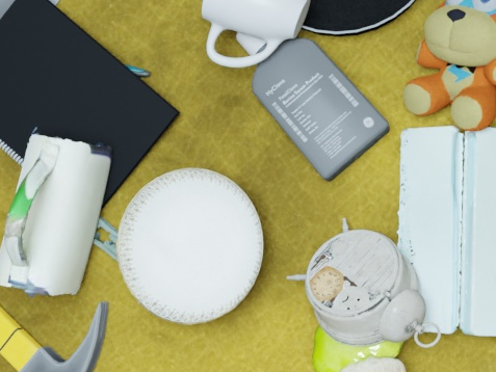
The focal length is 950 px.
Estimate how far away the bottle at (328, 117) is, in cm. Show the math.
Opposite edges: (272, 54), (360, 155)
Actual span ≈ 13.5 cm
Span in pixels = √((360 - 272)² + (155 - 54)²) = 134 px
Distance = focal length · actual span / span in pixels = 950 · 13.5 / 134 = 95.7 cm
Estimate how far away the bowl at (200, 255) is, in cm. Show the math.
Opposite edges: (190, 168), (190, 325)
Actual span ≈ 15.4 cm
Span in pixels = 325 - 168 = 157 px
Distance = focal length · actual span / span in pixels = 950 · 15.4 / 157 = 93.2 cm
